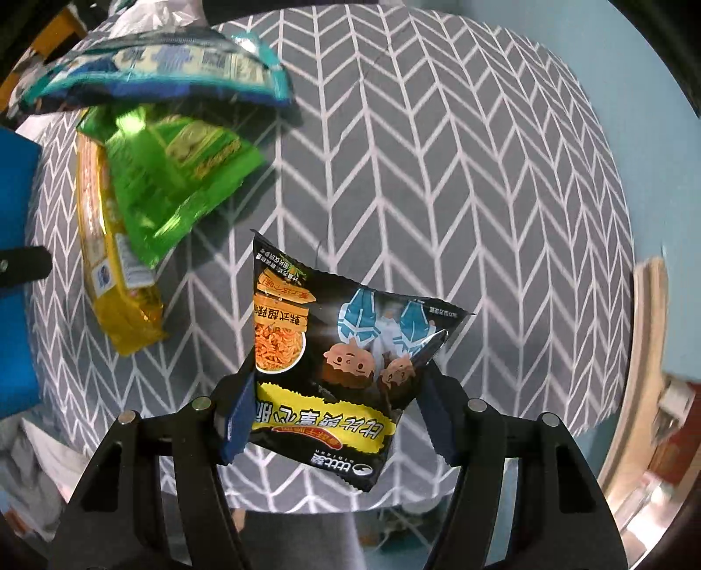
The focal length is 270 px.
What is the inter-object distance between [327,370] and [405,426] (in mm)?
81

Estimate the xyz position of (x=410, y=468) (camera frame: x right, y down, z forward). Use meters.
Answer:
(0.045, 0.118, 0.140)

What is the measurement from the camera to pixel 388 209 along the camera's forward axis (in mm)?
137

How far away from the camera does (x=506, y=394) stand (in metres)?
0.137

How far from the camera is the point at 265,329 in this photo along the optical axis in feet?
0.316

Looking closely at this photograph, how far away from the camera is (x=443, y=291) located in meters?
0.137

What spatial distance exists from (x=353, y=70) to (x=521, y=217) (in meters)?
0.145

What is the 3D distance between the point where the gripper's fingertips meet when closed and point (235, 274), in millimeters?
71

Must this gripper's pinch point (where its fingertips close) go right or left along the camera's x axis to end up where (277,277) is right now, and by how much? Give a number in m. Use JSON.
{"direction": "left", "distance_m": 0.024}

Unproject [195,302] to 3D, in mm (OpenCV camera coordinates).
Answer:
(-82, 10, 138)

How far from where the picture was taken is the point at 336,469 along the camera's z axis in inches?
3.76

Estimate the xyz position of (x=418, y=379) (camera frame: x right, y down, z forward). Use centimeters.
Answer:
(3.0, 3.6, 9.7)

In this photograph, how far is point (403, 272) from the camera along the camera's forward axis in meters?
0.137

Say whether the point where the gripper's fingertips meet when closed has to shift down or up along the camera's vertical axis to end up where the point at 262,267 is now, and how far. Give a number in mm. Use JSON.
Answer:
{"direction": "up", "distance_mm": 43}

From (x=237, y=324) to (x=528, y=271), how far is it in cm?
17.4

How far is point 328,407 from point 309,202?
10.0 cm

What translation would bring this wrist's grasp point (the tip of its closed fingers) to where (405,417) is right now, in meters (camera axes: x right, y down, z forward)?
(0.037, 0.041, 0.011)

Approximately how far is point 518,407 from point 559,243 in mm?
115

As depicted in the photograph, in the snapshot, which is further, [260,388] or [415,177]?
[415,177]

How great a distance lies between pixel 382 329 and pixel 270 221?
0.274 ft

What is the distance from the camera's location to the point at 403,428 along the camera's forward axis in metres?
0.140

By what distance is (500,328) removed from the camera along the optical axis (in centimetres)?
13.7

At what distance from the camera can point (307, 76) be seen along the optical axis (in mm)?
140

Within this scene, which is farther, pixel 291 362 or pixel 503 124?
pixel 503 124
